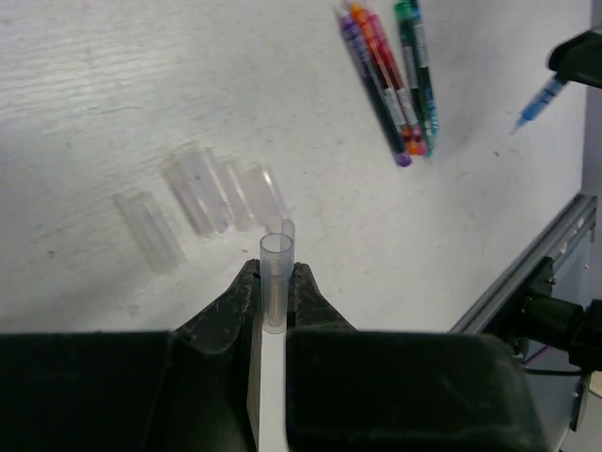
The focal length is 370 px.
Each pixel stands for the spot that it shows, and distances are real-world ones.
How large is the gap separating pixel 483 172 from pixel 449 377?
39.3 centimetres

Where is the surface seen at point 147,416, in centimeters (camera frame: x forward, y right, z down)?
(4.1, -1.6, 2.1)

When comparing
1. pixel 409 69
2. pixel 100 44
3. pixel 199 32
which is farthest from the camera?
pixel 409 69

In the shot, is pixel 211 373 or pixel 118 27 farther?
pixel 118 27

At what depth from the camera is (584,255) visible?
658 mm

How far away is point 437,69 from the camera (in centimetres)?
29.8

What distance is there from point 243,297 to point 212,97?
121mm

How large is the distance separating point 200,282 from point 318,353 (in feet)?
0.566

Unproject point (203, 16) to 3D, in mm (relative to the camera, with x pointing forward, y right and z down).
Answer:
(175, -43, -102)

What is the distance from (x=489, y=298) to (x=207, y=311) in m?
0.431

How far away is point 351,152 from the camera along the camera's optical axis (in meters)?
0.253

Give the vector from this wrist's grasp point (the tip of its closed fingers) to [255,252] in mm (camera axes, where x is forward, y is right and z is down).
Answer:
(68, -17, -3)

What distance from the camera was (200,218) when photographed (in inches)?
7.58

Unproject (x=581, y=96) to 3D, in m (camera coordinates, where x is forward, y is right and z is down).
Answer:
(0.512, 0.404, -0.187)

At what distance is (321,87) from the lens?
0.227 metres

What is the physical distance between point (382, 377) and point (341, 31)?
0.791ft

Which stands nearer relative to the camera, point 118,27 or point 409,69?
point 118,27

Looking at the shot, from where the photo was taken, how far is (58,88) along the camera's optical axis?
0.477ft

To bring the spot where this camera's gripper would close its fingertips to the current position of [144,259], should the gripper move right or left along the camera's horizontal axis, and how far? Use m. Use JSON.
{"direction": "left", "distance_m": 0.067}

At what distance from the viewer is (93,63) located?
0.496 feet

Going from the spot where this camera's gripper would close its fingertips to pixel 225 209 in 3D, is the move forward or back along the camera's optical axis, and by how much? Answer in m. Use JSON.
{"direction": "forward", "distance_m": 0.051}

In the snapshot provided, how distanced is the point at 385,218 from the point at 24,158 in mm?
229

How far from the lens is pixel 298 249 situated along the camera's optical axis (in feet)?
0.782

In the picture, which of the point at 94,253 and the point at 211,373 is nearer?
the point at 211,373

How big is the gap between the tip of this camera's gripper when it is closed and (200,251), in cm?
6.4

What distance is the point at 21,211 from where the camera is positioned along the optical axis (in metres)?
0.145

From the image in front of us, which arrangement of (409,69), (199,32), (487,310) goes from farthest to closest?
(487,310), (409,69), (199,32)
